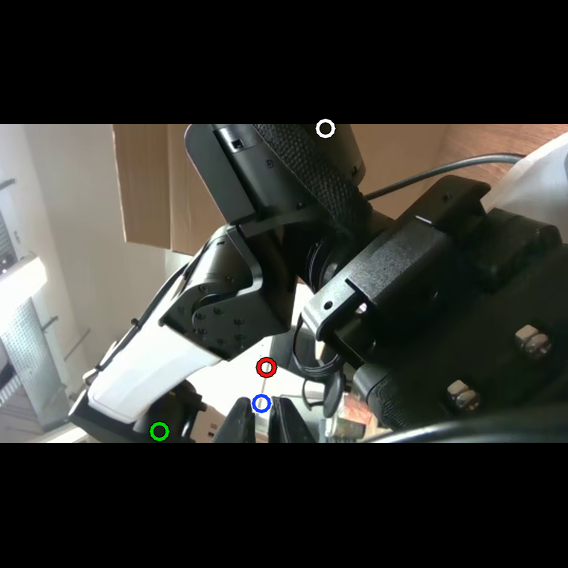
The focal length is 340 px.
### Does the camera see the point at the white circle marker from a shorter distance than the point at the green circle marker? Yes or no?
yes

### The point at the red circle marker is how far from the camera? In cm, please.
310.9cm

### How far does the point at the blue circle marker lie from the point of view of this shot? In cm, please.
331.0cm

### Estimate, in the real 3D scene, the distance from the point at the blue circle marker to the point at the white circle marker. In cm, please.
339.5cm

